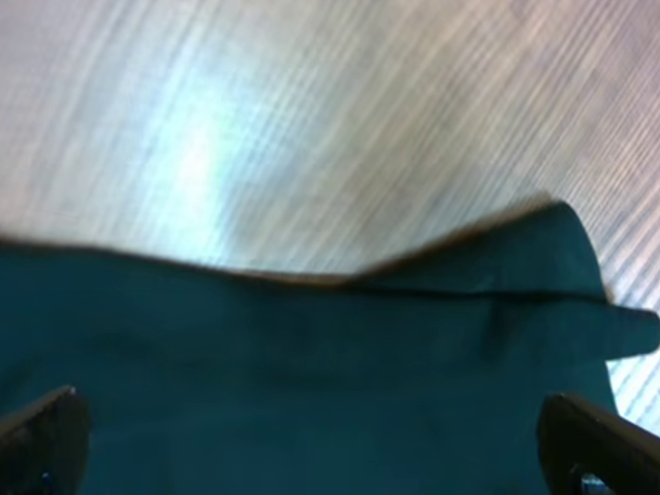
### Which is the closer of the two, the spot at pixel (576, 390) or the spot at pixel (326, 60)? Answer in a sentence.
Looking at the spot at pixel (576, 390) and the spot at pixel (326, 60), what sits nearer the lens is the spot at pixel (326, 60).

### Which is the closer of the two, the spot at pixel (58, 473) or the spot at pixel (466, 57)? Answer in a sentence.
Looking at the spot at pixel (58, 473) and the spot at pixel (466, 57), what sits nearer the lens is the spot at pixel (58, 473).

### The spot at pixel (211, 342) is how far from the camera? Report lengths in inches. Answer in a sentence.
The spot at pixel (211, 342) appears at a camera distance of 10.3 in.

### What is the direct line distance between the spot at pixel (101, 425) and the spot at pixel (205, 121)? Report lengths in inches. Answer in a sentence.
Between the spot at pixel (101, 425) and the spot at pixel (205, 121), the distance is 7.1 in.

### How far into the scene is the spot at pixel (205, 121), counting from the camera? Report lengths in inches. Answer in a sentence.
Relative to the camera, the spot at pixel (205, 121) sits at a depth of 9.5 in.

